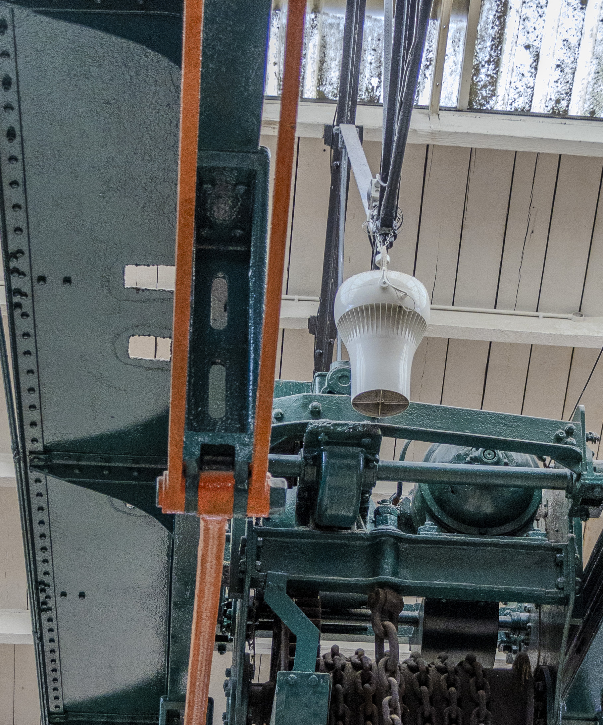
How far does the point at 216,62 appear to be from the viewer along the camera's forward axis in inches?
162

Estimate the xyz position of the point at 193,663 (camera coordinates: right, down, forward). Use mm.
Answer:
(-371, 1036, 4642)

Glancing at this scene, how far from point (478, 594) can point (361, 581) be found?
1.83 ft

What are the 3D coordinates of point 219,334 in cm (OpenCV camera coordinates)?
(-26, -9, 438)

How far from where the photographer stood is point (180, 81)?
408 cm

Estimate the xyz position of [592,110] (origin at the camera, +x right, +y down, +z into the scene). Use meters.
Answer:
(2.56, -2.21, 12.15)

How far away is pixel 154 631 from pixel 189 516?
1023 mm

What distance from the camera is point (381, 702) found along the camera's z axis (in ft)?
19.3

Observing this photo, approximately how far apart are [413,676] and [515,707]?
523 mm

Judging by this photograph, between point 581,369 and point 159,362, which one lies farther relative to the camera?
point 581,369

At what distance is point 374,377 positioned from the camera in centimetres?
486

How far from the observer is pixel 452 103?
12.0 metres

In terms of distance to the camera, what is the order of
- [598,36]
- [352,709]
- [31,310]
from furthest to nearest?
[598,36] → [352,709] → [31,310]

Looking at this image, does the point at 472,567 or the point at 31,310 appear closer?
the point at 31,310

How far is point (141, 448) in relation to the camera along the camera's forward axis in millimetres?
5407

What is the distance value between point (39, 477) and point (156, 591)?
0.88 m

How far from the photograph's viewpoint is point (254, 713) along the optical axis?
6.13m

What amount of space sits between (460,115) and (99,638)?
7.00m

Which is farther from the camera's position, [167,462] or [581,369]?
[581,369]

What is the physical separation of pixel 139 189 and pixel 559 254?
8.88 metres

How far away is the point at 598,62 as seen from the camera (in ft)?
39.1

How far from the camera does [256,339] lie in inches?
175

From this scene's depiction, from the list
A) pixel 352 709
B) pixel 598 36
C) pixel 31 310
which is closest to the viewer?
pixel 31 310
